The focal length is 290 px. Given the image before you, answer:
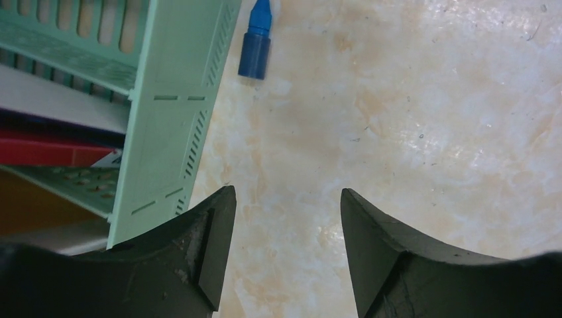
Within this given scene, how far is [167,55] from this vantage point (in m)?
0.167

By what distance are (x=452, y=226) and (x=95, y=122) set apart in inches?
9.61

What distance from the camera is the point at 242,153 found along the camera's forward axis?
246mm

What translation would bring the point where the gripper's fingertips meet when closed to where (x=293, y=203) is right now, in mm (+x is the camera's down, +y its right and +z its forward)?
(18, 7, 94)

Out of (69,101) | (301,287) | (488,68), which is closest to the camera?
(69,101)

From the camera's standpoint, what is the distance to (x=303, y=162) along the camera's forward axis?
0.234 meters

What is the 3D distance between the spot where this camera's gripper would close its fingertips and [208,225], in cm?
5.7

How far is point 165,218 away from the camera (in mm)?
238

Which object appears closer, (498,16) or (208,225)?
(208,225)

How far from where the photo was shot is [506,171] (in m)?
0.198

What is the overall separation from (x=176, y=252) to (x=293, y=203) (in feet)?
0.570

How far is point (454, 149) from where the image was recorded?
204mm

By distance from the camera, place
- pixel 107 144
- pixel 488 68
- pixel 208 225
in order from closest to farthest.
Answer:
pixel 208 225, pixel 107 144, pixel 488 68

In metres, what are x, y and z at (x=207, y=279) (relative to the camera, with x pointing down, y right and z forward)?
(0.042, -0.027, 0.099)

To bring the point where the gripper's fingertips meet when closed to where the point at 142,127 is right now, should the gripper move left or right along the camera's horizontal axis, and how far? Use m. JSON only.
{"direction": "left", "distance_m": 0.086}

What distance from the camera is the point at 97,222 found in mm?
190

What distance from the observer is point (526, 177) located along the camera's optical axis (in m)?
0.195

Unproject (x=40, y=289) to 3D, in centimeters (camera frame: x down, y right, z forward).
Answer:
(1.7, -3.2, 3.7)

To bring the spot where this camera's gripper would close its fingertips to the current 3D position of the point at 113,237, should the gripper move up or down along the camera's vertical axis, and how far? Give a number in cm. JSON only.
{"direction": "down", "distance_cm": 3.1}

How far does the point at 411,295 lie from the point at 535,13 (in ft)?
0.686

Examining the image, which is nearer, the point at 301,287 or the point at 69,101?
the point at 69,101

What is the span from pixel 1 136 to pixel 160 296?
0.117 meters

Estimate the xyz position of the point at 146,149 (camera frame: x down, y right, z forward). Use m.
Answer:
(-0.006, -0.089, 0.182)

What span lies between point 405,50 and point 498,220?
0.457 ft

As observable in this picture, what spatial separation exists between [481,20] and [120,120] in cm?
23.5

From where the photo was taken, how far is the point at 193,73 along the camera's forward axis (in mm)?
198

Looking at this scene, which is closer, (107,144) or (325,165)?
(107,144)
